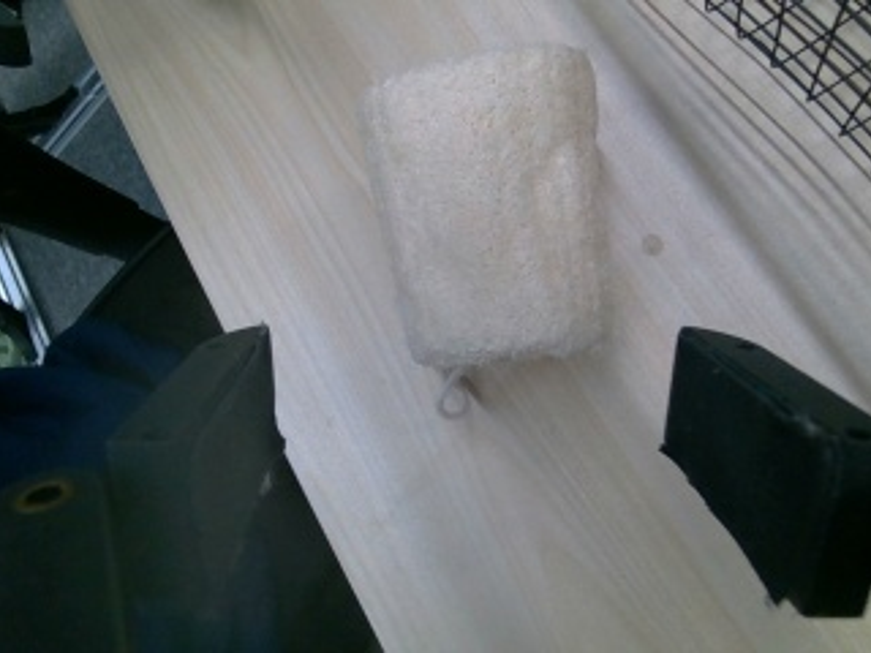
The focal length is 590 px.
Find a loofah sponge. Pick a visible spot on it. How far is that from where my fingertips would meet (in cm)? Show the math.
Where the fingertips would meet: at (465, 360), depth ≈ 11.2 cm
Loofah sponge: at (480, 121), depth ≈ 14.0 cm
Ahead = object depth - fingertip depth = 14.0 - 11.2 = 2.8 cm
Right of the fingertips ≈ 0.6 cm
Down from the fingertips ≈ -5.5 cm
Distance = sqrt(ahead^2 + right^2 + down^2) = sqrt(2.8^2 + 0.6^2 + (-5.5)^2) = 6.2 cm
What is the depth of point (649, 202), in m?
0.181
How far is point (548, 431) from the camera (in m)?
0.190
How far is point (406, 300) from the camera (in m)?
0.153
